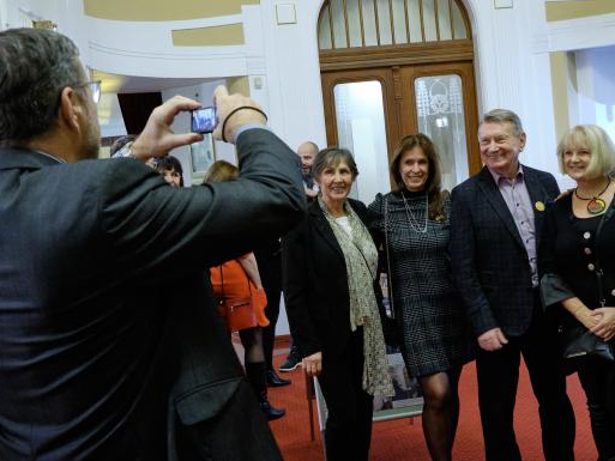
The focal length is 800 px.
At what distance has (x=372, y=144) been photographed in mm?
8057

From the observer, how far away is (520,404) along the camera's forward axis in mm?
4475

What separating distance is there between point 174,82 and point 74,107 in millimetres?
6781

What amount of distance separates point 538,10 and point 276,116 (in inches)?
111

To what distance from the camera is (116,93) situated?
894cm

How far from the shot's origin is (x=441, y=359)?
3.13m

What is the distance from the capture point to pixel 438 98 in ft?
26.6

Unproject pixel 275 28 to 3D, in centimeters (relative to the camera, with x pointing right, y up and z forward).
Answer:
(-31, 192, 756)

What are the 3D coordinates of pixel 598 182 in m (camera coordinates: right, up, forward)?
(1.12, 0.18, 3.04)

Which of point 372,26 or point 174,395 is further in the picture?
point 372,26

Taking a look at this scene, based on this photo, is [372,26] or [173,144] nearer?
[173,144]

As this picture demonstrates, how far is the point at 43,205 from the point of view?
1035mm

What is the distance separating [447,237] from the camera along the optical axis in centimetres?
318

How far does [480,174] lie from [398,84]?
500 centimetres

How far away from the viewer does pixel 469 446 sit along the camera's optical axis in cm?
388

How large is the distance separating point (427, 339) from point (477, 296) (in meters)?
0.29

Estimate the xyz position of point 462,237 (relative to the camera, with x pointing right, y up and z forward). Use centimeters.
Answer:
(59, -3, 305)

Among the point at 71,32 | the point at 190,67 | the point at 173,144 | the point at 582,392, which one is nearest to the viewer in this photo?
the point at 173,144

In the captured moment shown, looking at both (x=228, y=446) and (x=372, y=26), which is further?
(x=372, y=26)

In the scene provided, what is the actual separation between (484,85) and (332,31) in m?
1.60

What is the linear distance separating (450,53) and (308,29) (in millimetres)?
1492

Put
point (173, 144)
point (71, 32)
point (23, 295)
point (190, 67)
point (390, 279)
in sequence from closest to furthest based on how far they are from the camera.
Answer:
point (23, 295) → point (173, 144) → point (390, 279) → point (71, 32) → point (190, 67)

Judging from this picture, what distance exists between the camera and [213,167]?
3987mm
